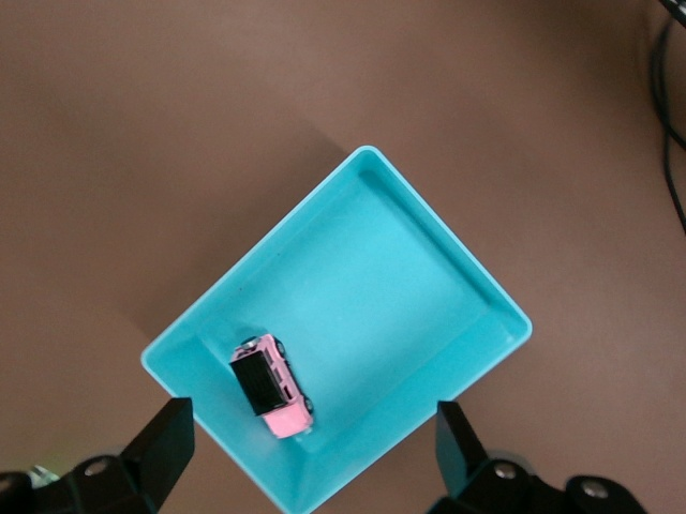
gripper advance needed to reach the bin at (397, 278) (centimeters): 31.3
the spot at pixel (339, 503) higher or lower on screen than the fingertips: lower
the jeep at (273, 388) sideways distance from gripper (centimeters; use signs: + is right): -6.4
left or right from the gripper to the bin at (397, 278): right
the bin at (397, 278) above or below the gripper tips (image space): above
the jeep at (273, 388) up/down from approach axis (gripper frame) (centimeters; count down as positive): 11.2
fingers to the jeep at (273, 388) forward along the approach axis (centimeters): 27.2
